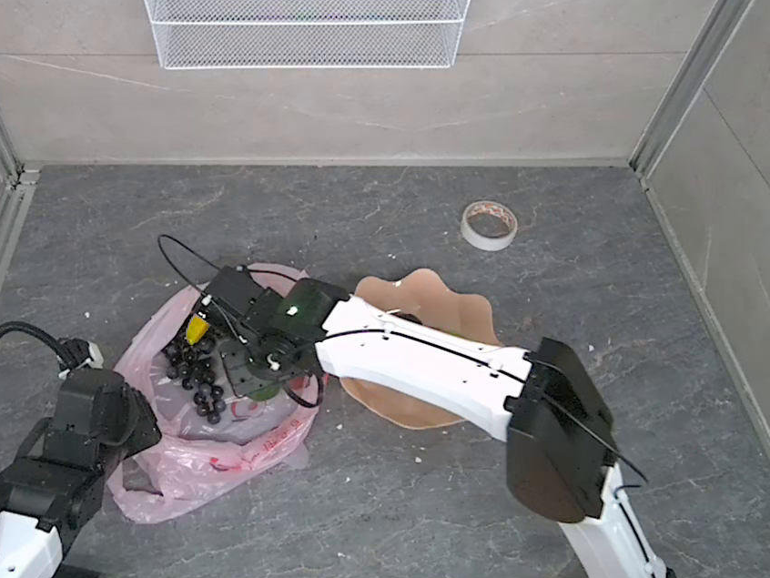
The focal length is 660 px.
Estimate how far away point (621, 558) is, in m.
0.58
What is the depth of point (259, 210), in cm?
116.7
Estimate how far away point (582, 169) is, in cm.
122.8
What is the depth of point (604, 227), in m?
1.15
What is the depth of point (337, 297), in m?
0.62
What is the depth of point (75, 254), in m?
1.10
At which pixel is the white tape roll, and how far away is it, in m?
(470, 238), 1.108 m
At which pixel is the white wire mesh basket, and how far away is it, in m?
(205, 20), 0.894 m
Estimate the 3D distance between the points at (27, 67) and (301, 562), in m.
0.86
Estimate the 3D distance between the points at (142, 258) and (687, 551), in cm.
86.2
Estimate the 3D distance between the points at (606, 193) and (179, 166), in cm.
78.0
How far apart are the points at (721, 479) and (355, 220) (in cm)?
63.4
